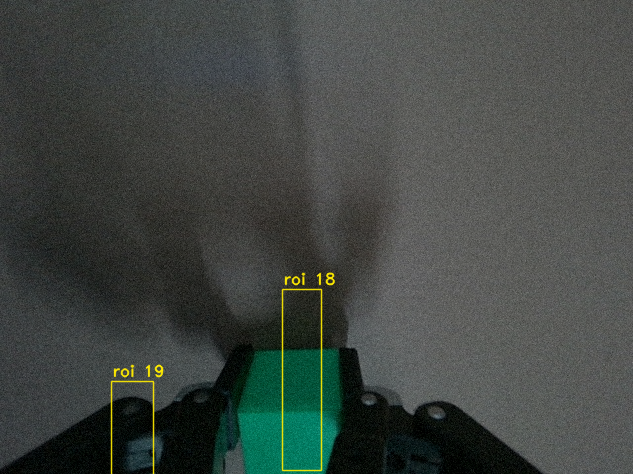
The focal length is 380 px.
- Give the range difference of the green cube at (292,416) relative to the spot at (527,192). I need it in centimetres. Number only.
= -2.9
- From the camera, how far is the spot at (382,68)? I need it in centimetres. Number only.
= 12.6
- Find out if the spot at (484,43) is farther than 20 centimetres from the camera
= No.
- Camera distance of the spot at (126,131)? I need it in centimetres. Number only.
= 12.3
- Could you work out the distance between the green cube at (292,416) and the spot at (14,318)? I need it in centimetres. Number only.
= 11.0
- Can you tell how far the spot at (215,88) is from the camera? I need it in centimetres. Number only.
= 12.2
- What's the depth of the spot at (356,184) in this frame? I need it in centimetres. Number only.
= 14.0
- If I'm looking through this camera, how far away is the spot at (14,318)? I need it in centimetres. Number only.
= 14.1
